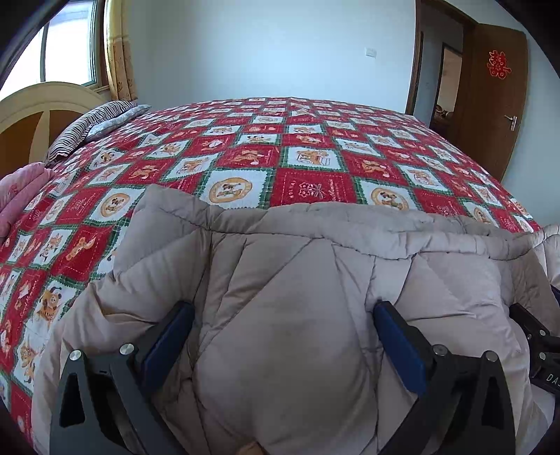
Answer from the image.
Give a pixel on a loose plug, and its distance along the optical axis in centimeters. I can't answer that: there isn't a loose plug in the photo.
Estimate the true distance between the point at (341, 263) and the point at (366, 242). Straight line: 1.9 centimeters.
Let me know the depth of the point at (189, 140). 40.7 centimeters.
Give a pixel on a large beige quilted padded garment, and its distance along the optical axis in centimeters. (301, 266), 9.9 centimeters
